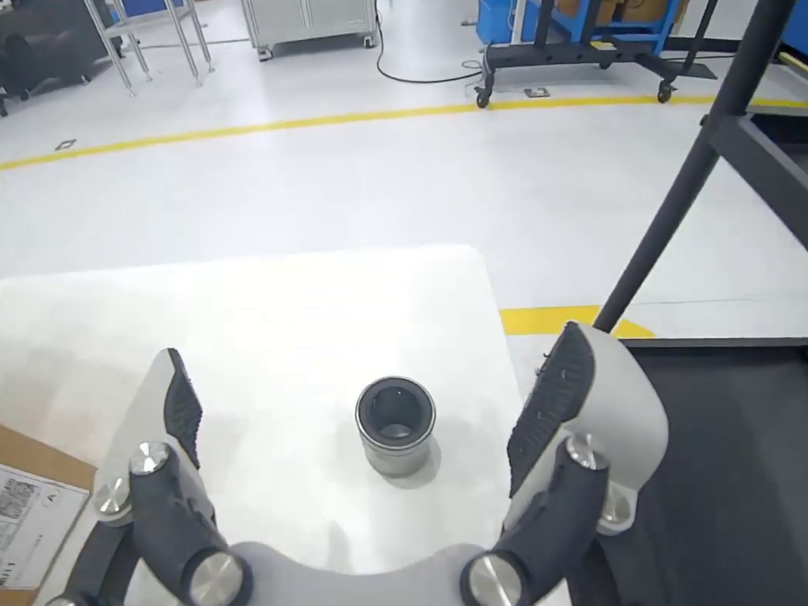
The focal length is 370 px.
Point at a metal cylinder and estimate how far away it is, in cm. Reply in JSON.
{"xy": [395, 410], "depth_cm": 26.3}
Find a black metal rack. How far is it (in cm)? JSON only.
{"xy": [754, 531], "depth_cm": 38.6}
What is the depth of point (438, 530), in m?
0.25
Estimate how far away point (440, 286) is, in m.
0.38
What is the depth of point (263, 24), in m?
2.74
